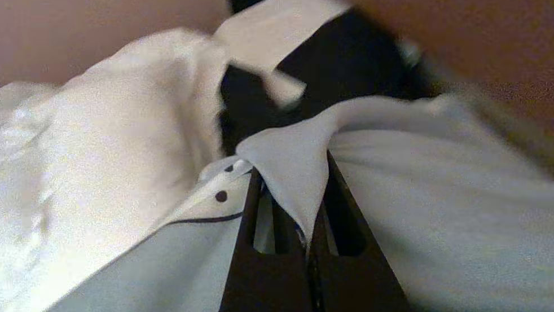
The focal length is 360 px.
**Question:** Would pixel column 95, row 29 be more than 1100 mm from the camera in this shot?
(A) No (B) Yes
**Answer:** B

**Question:** Would pixel column 467, row 57 be more than 890 mm from the camera in this shot?
(A) Yes (B) No
**Answer:** B

**Question:** Would pixel column 67, row 186 be more than 1600 mm from the camera in this shot?
(A) No (B) Yes
**Answer:** A

